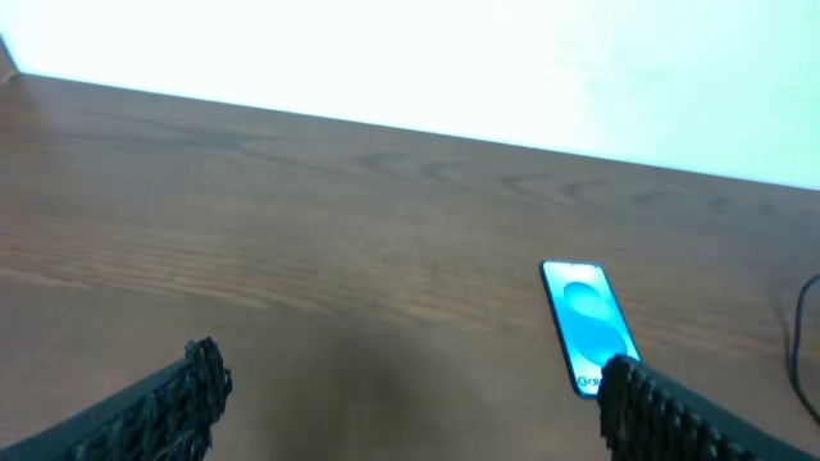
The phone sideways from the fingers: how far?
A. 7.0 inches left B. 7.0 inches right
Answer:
B
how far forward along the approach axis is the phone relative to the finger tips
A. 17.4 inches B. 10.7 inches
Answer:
B
